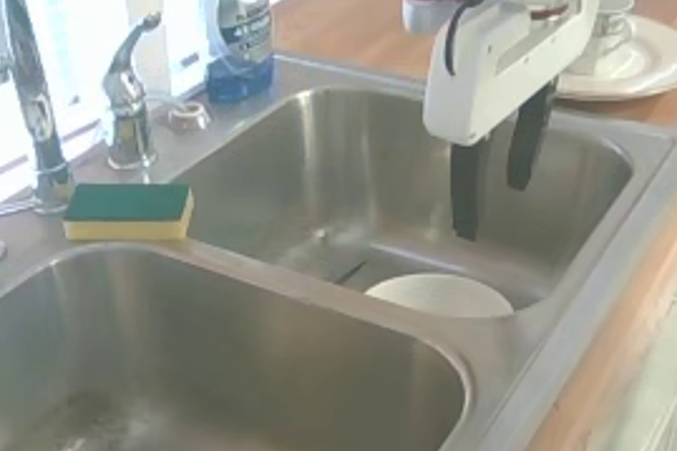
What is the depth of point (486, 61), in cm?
61.3
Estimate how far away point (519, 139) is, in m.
0.769
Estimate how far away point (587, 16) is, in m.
0.737
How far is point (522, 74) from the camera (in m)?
0.669
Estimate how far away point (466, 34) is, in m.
0.607
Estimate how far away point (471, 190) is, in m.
0.701
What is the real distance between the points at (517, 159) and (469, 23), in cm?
19.4
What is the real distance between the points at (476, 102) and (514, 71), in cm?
5.4
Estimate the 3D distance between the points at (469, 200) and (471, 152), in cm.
4.3
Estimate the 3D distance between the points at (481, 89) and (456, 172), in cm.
9.0
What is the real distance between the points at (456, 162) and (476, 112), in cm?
7.1
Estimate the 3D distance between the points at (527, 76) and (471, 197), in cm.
9.2
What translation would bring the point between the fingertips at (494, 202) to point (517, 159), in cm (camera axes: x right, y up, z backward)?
2.1, 3.5, -1.8
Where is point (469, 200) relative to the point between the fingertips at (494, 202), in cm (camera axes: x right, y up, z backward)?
-2.8, -0.1, 5.2
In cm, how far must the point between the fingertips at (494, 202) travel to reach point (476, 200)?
6.1
